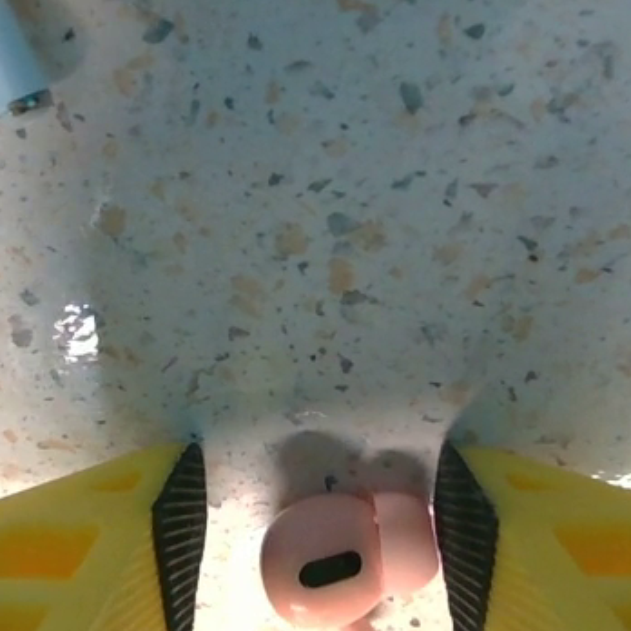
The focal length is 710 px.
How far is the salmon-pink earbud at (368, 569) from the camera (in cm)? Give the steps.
Actual span ≈ 2.2 cm
Endpoints: (262, 569), (436, 569)
Span in pixels = 436 - 262 = 174 px
Depth = focal length * actual span / span in pixels = 710 * 2.2 / 174 = 9.0 cm
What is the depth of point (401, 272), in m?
0.079
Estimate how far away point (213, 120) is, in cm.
7.4
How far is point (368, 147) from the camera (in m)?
0.074
